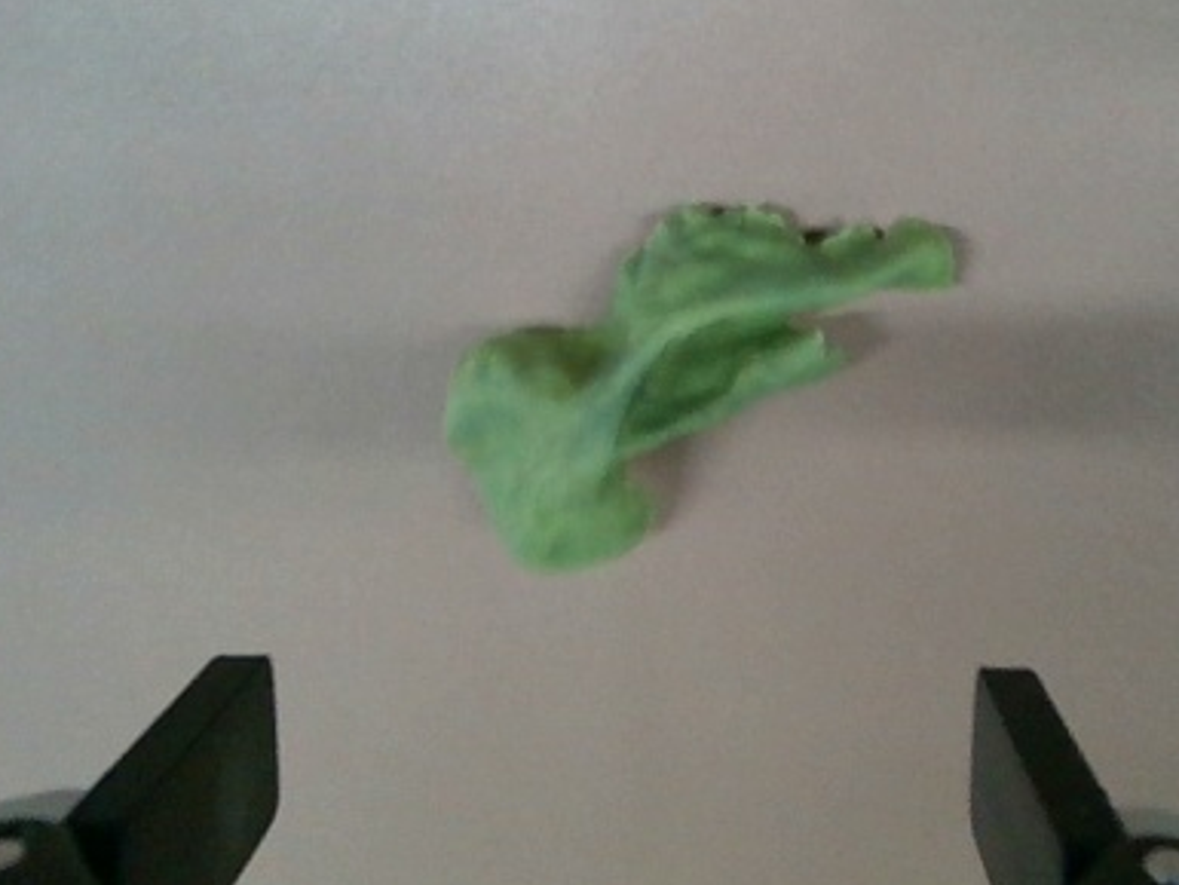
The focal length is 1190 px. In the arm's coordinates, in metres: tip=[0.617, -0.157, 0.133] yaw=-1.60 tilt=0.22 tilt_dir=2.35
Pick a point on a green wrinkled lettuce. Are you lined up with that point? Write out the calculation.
Green wrinkled lettuce: pixel (678, 372)
Where the gripper would land: (733, 422)
Error right in the image ≈ -0.011 m
Error up in the image ≈ 0.014 m
Image right, in the arm's axes = (cos(yaw), sin(yaw)) = (cos(-1.60), sin(-1.60)) = (-0.029, -1.000)
Image up, in the arm's axes = (-sin(yaw), cos(yaw)) = (1.000, -0.029)
Move = error right × image right + error up × image up = -0.011 × (-0.029, -1.000) + 0.014 × (1.000, -0.029) = (0.014, 0.011) m
New position = tip + move = (0.617, -0.157) + (0.014, 0.011) = (0.631, -0.146) m
Length of the move = √(0.014² + 0.011²) = 0.018 m
Lined up (within 0.02 m)? 0.018 < 0.02, so yes
